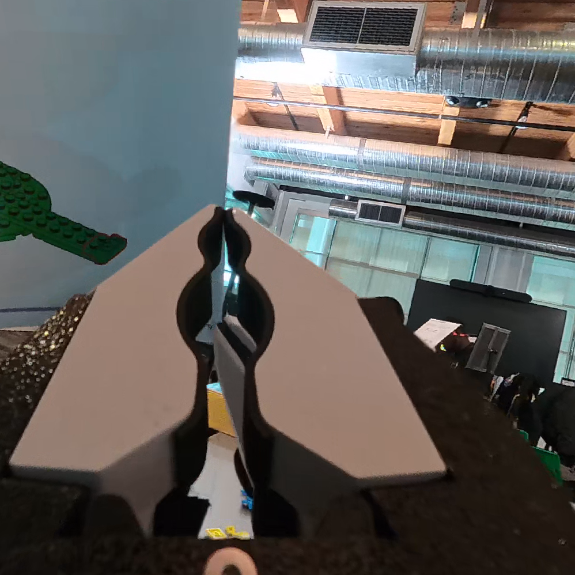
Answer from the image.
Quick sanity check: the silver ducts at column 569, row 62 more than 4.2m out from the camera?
no
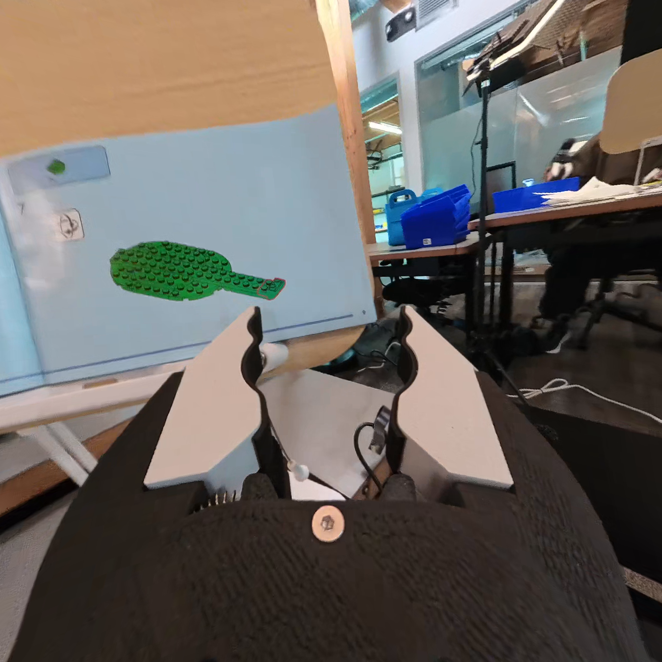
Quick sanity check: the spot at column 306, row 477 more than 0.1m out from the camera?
yes
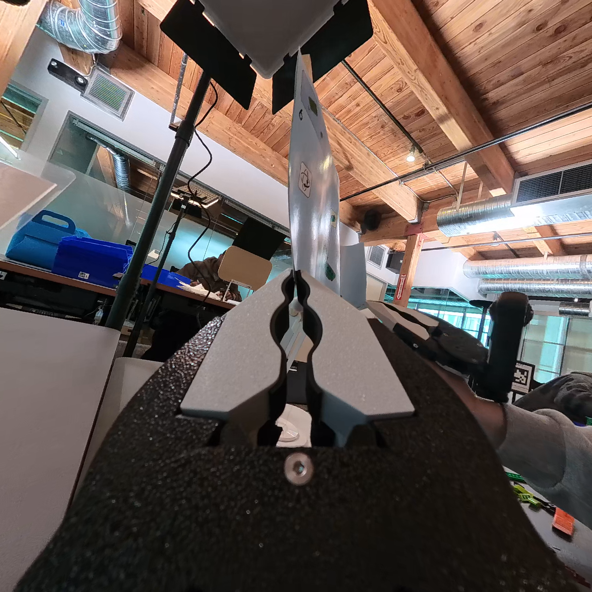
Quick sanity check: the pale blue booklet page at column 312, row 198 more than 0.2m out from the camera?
no
